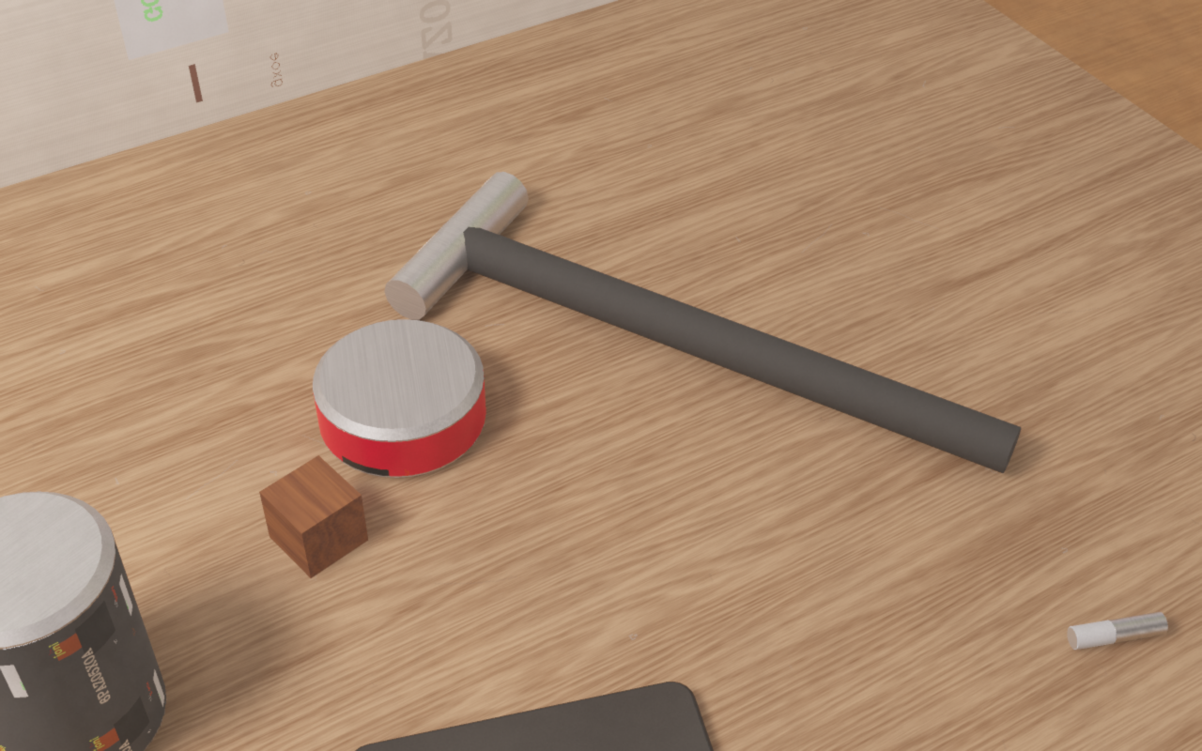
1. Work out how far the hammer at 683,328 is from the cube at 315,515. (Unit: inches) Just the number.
8.8
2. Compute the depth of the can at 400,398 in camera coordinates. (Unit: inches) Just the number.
28.4
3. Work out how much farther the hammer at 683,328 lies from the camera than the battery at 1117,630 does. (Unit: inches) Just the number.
4.6
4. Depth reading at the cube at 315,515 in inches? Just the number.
26.4
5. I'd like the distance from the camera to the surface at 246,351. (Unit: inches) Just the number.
31.2
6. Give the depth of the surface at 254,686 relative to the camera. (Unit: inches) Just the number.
25.4
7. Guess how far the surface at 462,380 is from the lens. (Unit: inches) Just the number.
28.8
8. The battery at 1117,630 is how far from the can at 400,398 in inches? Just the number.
13.8
